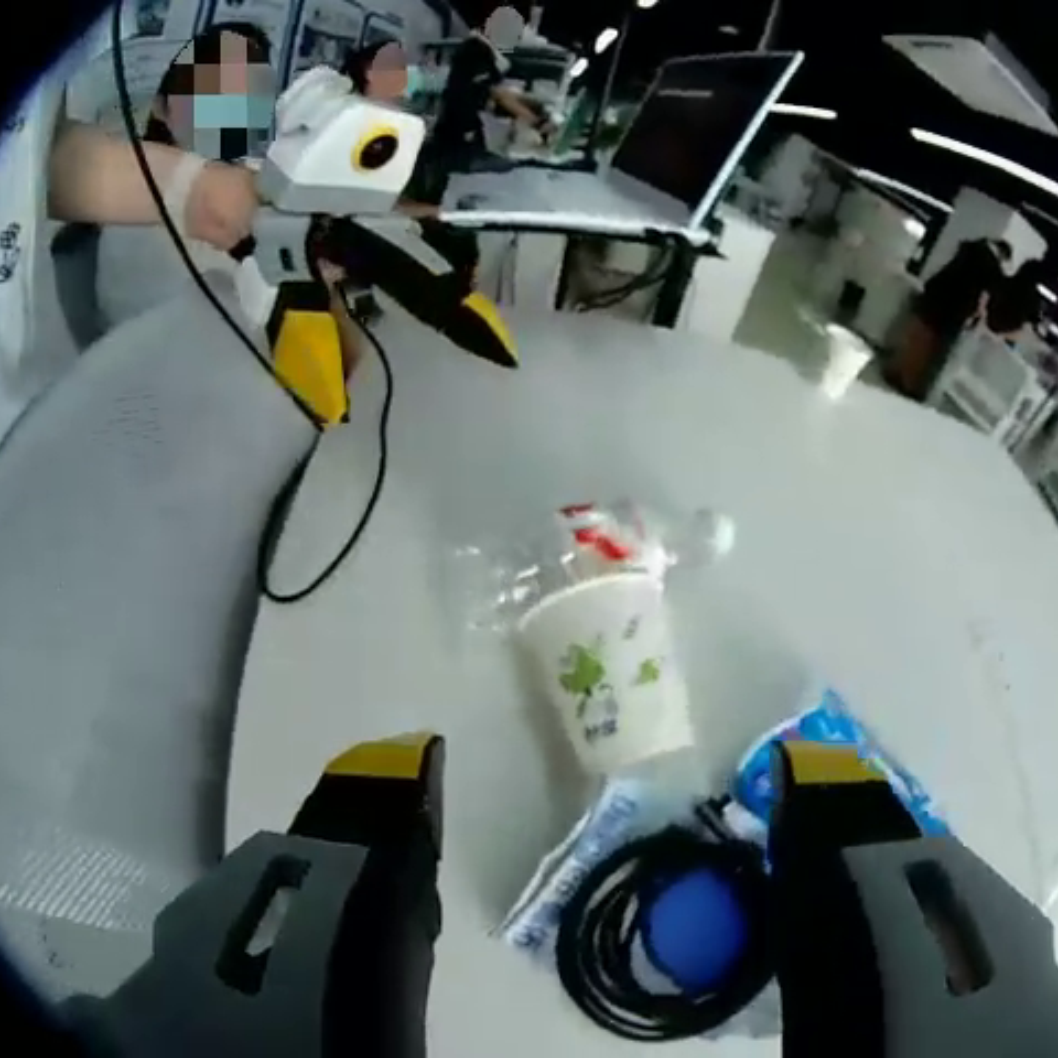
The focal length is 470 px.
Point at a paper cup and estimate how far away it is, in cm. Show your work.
Position in the image: (598, 640)
Edge pixels: (545, 693), (673, 651)
Apparent size = sqrt((673 - 545)**2 + (693 - 651)**2) = 135 px
Actual size ~ 6.1 cm
Depth = focal length * actual size / apparent size = 470 * 6.1 / 135 = 21.2 cm
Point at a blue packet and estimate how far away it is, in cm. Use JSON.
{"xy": [827, 726], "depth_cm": 20.4}
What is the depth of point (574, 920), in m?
0.154
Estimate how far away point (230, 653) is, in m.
0.205
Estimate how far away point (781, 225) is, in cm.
349.4
